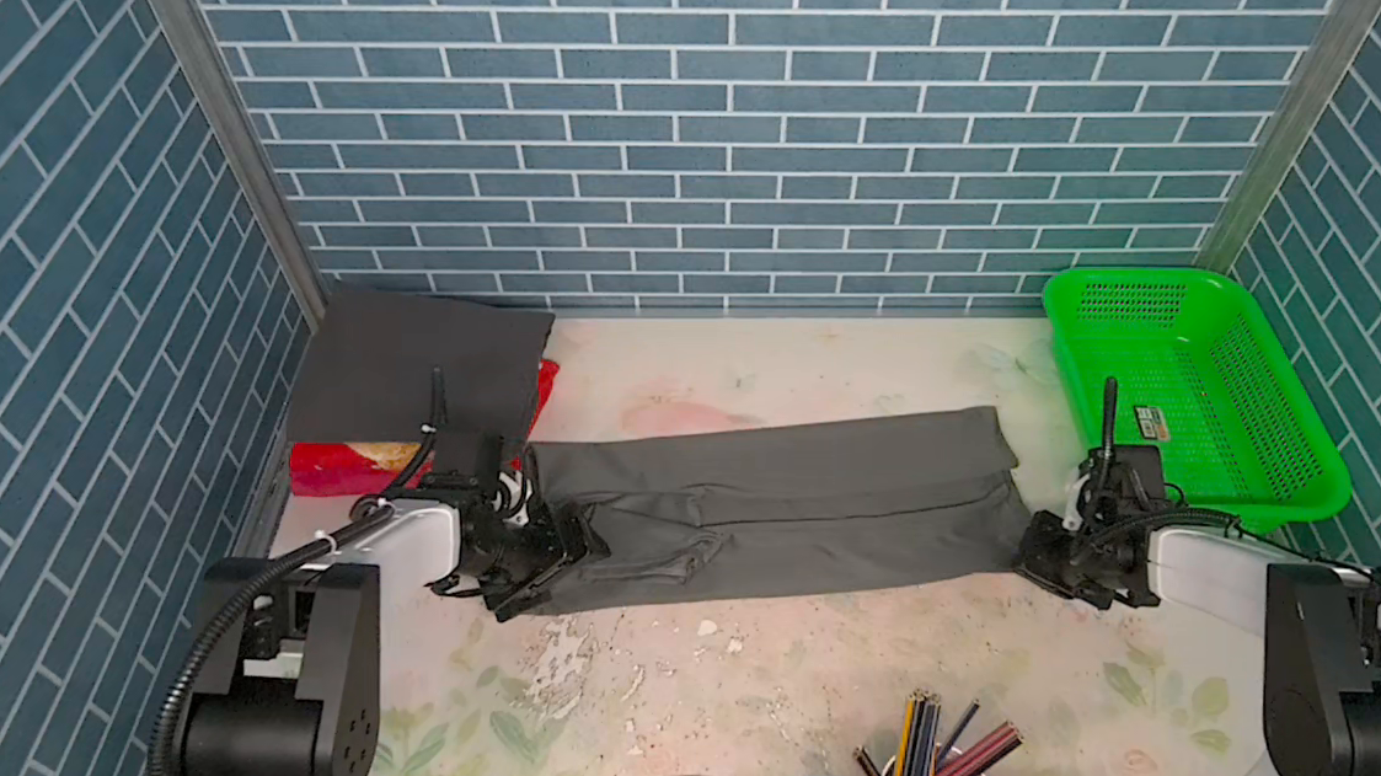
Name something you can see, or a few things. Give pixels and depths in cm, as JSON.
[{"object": "green plastic basket", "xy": [1199, 381], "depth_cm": 116.4}]
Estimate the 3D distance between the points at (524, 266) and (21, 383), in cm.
59.0
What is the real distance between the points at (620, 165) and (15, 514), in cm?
68.3
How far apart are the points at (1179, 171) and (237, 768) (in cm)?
112.6
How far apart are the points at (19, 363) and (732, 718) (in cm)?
68.9
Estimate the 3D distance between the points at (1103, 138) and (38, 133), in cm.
106.3
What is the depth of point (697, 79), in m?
1.001
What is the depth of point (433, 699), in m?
0.898
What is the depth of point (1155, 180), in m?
1.115
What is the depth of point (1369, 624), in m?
0.536
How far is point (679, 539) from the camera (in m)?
0.992
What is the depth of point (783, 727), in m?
0.880
